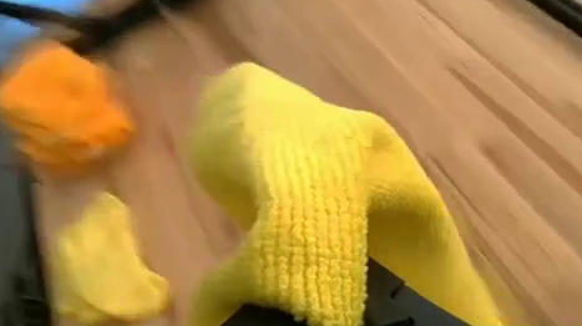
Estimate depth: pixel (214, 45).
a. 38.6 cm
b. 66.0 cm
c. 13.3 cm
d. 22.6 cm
b. 66.0 cm
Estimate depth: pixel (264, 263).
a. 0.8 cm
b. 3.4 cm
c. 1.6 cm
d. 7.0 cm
d. 7.0 cm
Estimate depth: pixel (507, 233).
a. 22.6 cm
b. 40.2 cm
b. 40.2 cm
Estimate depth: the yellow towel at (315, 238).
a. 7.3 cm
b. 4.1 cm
a. 7.3 cm
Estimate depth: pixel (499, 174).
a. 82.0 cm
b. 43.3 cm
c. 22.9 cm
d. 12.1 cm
b. 43.3 cm
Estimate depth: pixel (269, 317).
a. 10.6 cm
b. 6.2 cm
b. 6.2 cm
